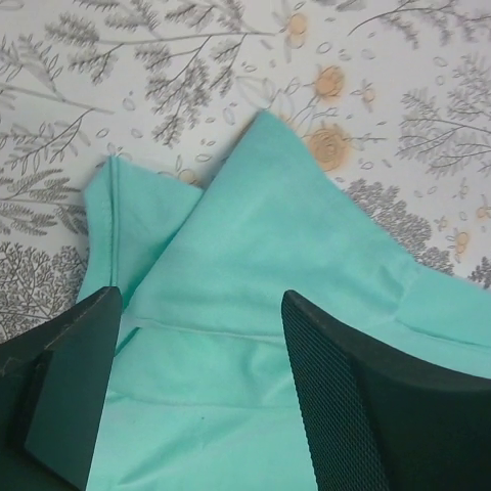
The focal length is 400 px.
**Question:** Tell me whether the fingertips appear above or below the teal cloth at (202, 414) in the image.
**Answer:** Above.

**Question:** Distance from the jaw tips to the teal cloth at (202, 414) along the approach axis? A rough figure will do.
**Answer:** 7 millimetres.

